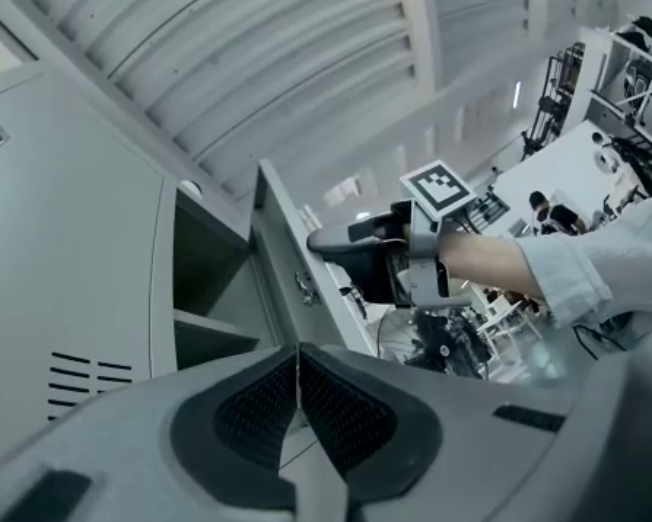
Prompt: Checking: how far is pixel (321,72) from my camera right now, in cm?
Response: About 111.8cm.

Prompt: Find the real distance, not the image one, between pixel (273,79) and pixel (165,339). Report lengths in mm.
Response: About 1454mm.

